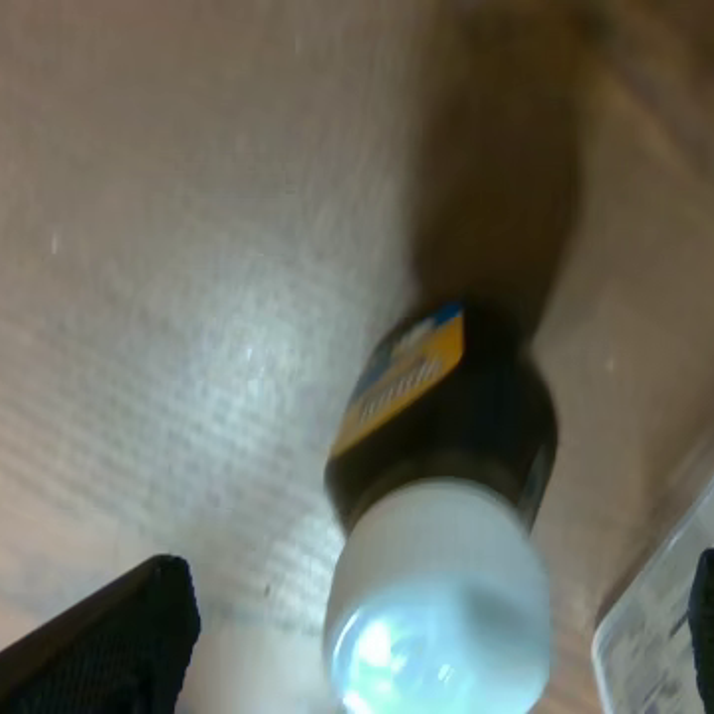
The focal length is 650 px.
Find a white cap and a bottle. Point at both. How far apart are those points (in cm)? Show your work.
White cap: pixel (437, 611), depth ~ 7.6 cm
Bottle: pixel (443, 455), depth ~ 10.5 cm
Offset across the image ~ 1.4 cm
Depth offset = 10.5 - 7.6 = 2.9 cm
Straight-line distance = sqrt(offset across the image**2 + depth offset**2) = sqrt(1.4**2 + 2.9**2) = 3.2 cm
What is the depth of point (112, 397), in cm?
18.9
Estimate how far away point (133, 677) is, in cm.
8.1
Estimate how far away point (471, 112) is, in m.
0.162
